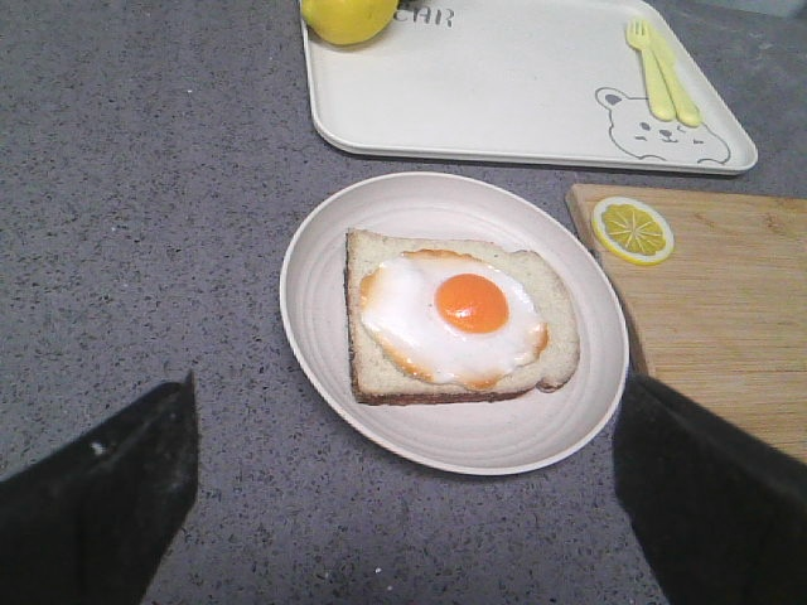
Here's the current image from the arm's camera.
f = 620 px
(1) need width of the round plate located at x=315, y=252
Roughly is fine. Don't use digits.
Solution: one hundred ninety-eight millimetres
(2) I'd like to know the width of the sandwich located at x=459, y=316. Roughly is fine. Don't use digits.
Solution: one hundred thirty-five millimetres
(3) Okay, the sandwich located at x=459, y=316 versus the tray located at x=506, y=88: which one's closer to the camera?
Solution: the sandwich
